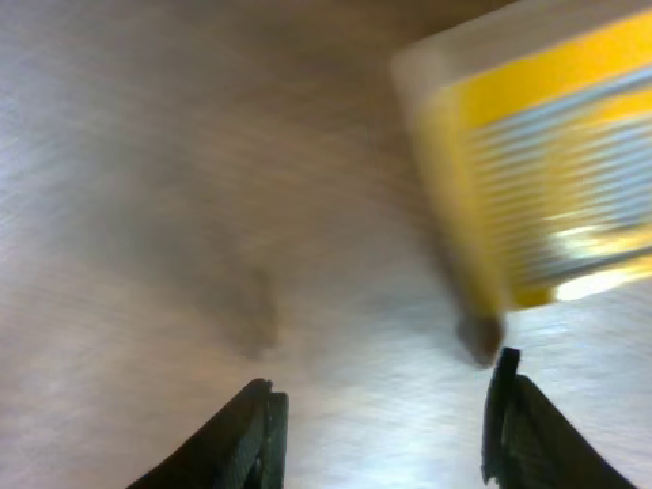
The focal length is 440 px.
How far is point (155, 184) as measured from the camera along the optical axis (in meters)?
0.081

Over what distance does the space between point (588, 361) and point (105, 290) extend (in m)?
0.108

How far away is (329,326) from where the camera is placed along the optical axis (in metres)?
0.096

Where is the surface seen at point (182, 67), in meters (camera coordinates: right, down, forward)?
(-0.022, -0.027, 0.070)

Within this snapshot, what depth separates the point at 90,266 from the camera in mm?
92

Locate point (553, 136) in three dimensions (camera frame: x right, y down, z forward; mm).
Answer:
(38, -18, 71)

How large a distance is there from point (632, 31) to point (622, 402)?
88mm

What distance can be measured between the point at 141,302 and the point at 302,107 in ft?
0.179

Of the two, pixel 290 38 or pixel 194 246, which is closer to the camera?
pixel 290 38

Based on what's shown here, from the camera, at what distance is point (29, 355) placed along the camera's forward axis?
107mm

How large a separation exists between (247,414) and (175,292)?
0.109 feet

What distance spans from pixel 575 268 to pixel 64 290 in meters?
0.105

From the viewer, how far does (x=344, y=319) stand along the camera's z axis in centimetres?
9.5

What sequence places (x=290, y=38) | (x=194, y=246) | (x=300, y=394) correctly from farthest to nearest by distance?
(x=300, y=394) > (x=194, y=246) > (x=290, y=38)

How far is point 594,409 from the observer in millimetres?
106

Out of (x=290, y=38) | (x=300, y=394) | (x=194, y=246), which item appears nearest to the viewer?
(x=290, y=38)

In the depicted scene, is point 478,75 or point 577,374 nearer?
point 478,75

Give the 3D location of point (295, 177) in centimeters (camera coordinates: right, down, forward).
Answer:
(-0.5, -1.2, 7.8)

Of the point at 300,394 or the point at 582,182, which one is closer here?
the point at 582,182

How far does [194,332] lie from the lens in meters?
0.100

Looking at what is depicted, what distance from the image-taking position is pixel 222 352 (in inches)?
4.04

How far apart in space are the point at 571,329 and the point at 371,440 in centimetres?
5.9

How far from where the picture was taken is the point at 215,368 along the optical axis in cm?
10.5
